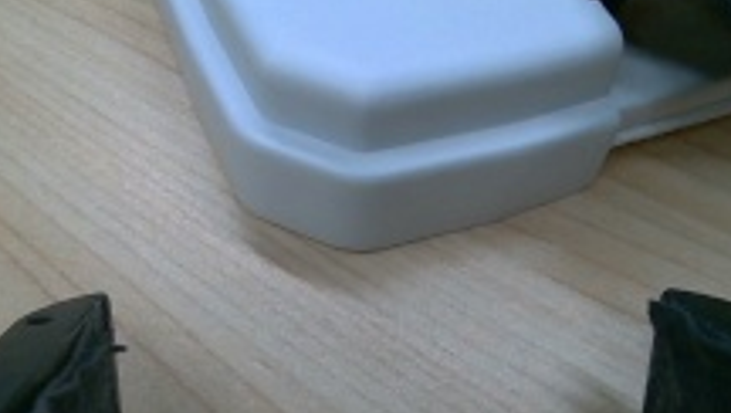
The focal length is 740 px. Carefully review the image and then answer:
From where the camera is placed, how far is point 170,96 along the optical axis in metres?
0.137

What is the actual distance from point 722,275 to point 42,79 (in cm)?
12.5

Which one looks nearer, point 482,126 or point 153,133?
point 482,126

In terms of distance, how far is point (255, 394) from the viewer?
0.105 meters

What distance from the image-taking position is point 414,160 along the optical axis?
0.108m

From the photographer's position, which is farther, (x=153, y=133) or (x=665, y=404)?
(x=153, y=133)

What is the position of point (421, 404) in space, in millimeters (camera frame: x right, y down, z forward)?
(8, 29, 106)

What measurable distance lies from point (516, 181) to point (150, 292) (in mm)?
60

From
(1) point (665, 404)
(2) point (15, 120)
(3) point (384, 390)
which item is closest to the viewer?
(1) point (665, 404)

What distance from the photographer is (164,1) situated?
0.132 m

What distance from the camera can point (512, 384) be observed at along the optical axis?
0.108 meters

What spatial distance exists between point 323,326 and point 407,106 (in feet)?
0.116

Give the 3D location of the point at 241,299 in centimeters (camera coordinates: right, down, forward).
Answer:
(-1.9, 1.5, 11.4)

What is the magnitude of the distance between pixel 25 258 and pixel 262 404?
0.047m

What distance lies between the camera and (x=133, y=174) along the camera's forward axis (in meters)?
0.127

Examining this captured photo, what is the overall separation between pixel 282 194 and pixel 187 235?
18 millimetres

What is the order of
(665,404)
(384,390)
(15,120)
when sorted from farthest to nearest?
(15,120) → (384,390) → (665,404)

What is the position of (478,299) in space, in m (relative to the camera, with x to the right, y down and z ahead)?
(0.018, 0.015, 0.116)

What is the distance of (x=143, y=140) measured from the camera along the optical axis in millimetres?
131

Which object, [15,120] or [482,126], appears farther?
[15,120]

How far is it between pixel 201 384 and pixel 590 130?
70 millimetres

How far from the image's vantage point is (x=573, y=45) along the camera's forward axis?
4.28 inches

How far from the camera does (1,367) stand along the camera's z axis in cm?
6.7
